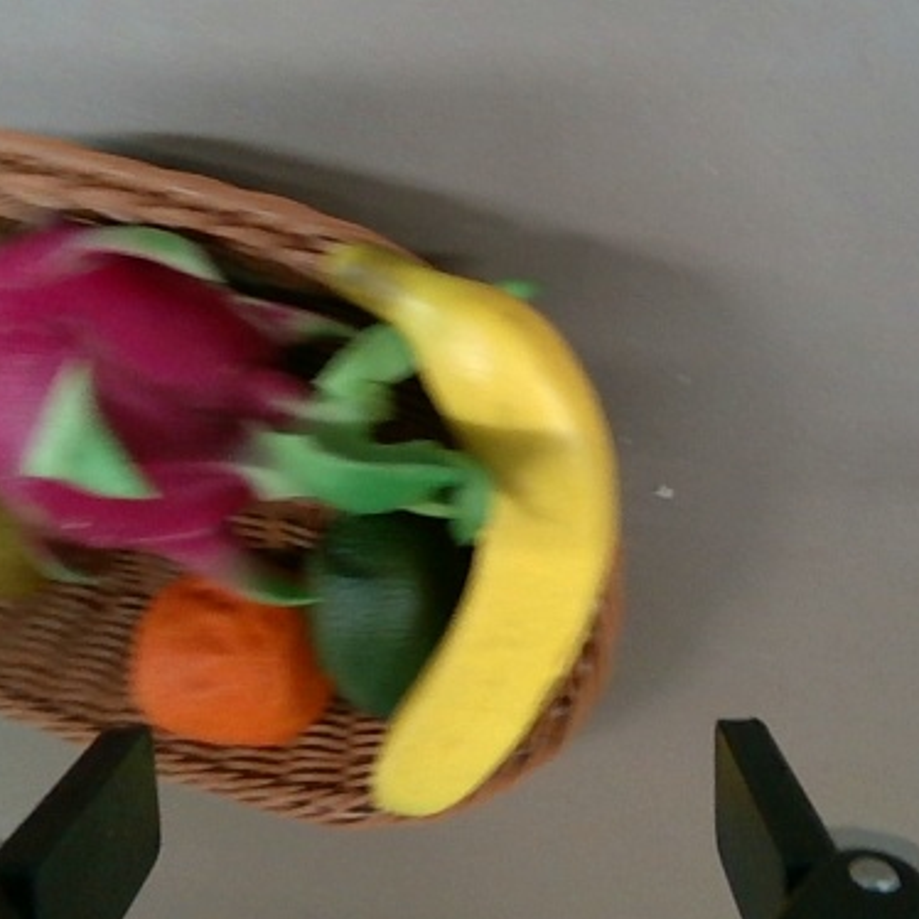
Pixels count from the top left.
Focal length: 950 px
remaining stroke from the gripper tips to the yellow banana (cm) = 10
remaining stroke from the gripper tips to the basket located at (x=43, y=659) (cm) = 23
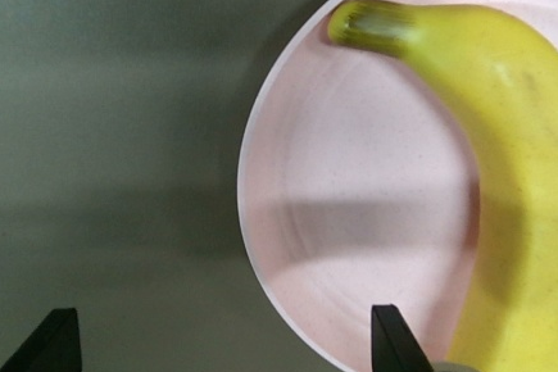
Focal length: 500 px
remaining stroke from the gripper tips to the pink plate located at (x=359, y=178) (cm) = 5
